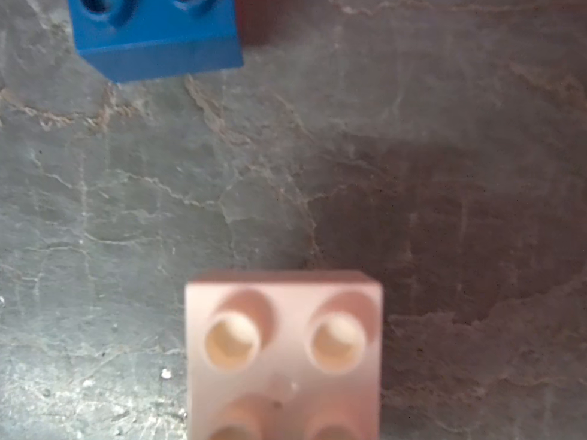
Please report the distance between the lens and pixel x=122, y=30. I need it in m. Close to 0.081 m.
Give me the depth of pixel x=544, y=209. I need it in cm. About 12.5 cm.
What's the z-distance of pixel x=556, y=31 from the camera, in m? I'd estimate 0.124 m.
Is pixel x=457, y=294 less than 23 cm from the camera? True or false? True
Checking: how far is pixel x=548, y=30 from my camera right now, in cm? Depth: 12.4 cm.
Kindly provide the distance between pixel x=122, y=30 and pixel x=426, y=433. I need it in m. It comes to 0.130 m.
